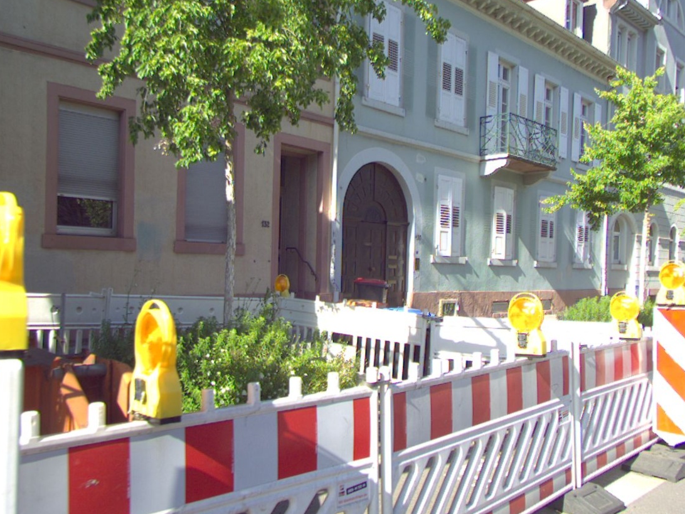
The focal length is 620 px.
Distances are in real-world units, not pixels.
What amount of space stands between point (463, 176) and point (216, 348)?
11.9 m

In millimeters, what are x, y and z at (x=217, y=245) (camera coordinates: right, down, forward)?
(-2237, -197, 10925)

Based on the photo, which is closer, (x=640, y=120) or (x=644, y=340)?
(x=644, y=340)

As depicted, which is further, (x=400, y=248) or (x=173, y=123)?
(x=400, y=248)

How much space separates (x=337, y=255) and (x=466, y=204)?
5.09 meters

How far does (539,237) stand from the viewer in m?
19.9

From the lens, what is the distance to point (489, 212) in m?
17.7

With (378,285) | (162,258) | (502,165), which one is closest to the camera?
(162,258)

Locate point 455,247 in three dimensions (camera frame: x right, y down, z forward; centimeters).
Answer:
(288, -23, 1645)

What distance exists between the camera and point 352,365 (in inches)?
269

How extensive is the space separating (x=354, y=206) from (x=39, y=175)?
7.07 meters

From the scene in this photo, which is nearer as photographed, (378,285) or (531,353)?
(531,353)

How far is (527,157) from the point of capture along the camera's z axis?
683 inches

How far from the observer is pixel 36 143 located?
8615 mm

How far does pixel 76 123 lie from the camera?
925 cm

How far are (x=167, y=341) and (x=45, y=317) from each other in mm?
1259

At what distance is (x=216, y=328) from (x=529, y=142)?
15018mm

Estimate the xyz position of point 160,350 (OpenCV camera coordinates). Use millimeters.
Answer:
(-1763, 869, 5865)

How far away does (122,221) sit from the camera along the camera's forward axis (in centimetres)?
965

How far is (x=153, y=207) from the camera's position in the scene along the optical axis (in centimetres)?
1002

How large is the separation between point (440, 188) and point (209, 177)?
22.7 feet

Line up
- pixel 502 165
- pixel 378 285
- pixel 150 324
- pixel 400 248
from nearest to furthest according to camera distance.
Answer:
pixel 150 324 → pixel 378 285 → pixel 400 248 → pixel 502 165

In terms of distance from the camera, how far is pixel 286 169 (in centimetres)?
1356
